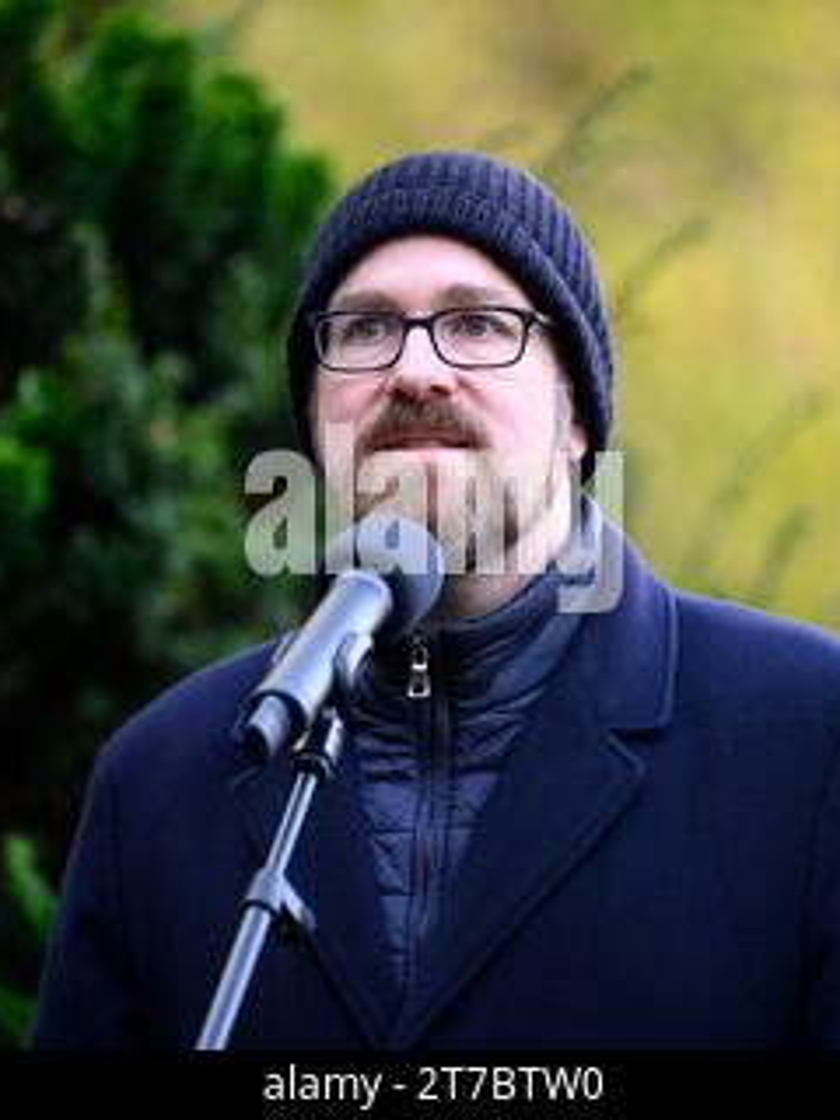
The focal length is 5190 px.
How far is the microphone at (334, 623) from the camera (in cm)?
596.9
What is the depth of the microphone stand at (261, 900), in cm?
565.2
